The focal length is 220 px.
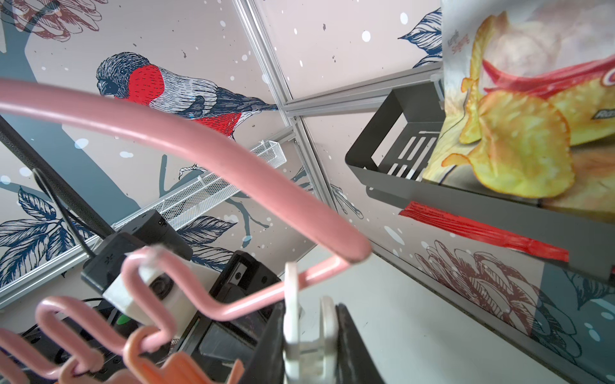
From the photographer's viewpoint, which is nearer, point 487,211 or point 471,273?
point 487,211

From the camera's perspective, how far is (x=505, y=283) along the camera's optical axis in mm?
377

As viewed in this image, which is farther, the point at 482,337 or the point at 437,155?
the point at 482,337

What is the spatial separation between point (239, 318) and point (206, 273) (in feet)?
0.155

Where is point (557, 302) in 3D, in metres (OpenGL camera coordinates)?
(0.372, -0.157, -0.321)

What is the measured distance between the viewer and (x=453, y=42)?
0.177 m

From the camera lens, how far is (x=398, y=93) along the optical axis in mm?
286

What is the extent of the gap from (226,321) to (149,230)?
0.361 ft

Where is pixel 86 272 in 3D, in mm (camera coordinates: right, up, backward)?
(-125, -43, -121)

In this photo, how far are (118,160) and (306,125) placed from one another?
0.477 metres

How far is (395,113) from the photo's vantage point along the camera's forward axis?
0.298 metres

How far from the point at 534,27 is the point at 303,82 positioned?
483 mm

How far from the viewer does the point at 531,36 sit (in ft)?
0.370

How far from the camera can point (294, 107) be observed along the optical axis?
571mm

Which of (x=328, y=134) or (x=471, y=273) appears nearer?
(x=471, y=273)

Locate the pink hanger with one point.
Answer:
(186,139)

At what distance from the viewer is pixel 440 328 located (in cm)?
41.4

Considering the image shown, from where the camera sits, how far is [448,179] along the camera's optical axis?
168 millimetres
